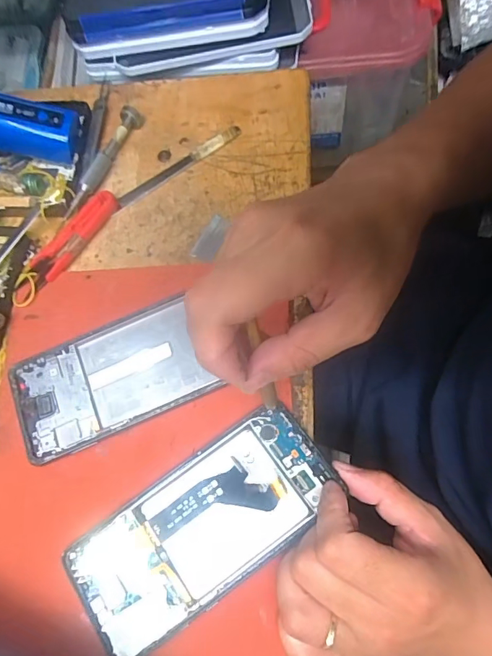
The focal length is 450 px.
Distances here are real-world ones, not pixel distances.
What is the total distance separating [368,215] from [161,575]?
0.721 ft

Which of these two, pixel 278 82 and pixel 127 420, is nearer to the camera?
pixel 127 420

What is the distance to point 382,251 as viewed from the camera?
20.4 cm

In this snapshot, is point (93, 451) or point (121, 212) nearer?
point (93, 451)

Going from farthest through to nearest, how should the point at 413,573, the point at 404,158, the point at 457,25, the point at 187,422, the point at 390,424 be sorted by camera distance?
1. the point at 457,25
2. the point at 390,424
3. the point at 187,422
4. the point at 404,158
5. the point at 413,573

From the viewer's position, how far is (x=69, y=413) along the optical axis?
11.52 inches

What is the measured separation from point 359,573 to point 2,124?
38.4 cm

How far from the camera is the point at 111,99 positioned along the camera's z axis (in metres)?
0.405

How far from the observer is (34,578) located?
260 mm

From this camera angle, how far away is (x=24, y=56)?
57.6 centimetres

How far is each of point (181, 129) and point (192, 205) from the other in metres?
0.075

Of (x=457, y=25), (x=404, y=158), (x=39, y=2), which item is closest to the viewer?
(x=404, y=158)

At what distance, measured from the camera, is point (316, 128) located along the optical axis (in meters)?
0.507

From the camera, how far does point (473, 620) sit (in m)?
0.217

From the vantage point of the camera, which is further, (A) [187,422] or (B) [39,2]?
(B) [39,2]

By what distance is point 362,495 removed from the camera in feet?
0.822

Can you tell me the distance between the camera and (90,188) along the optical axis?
1.176ft

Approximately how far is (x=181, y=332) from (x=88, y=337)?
0.065 metres

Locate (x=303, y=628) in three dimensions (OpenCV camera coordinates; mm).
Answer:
(29, 150, 208)

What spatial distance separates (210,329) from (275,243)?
0.042 m

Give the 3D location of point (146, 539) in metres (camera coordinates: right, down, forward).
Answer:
(-0.058, 0.125, 0.251)

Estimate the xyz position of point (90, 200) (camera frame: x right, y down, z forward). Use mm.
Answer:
(-120, -96, 355)

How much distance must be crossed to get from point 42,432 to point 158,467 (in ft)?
0.268
